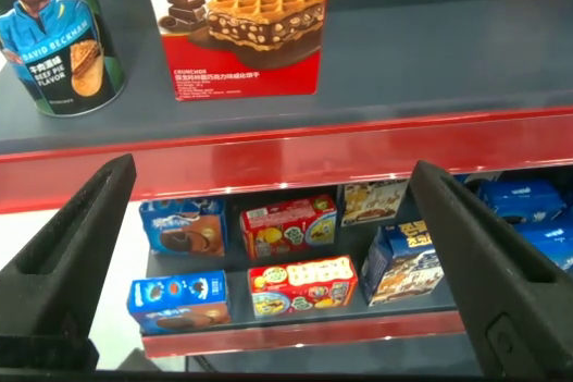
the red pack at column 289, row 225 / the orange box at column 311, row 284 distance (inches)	4.5
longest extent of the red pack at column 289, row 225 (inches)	5.8
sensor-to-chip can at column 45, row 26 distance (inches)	7.9
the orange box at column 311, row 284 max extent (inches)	5.6
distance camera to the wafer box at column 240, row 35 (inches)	8.1
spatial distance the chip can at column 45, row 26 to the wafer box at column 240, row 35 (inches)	4.4
